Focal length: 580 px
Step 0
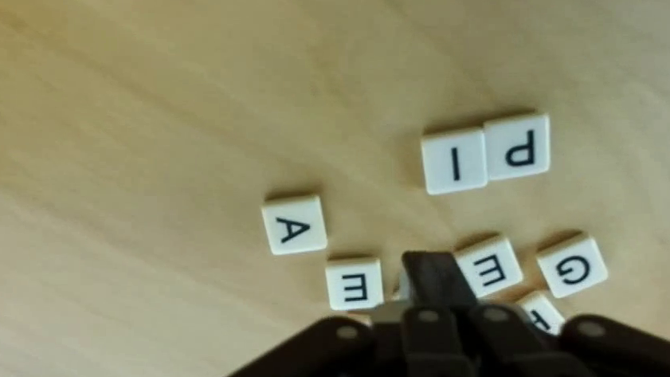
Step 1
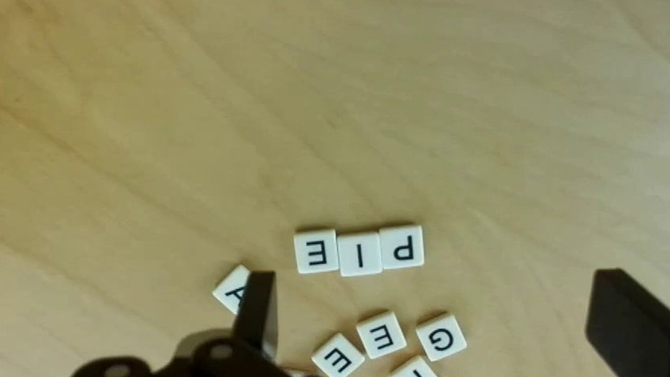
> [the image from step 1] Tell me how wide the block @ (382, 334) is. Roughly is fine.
0.02 m
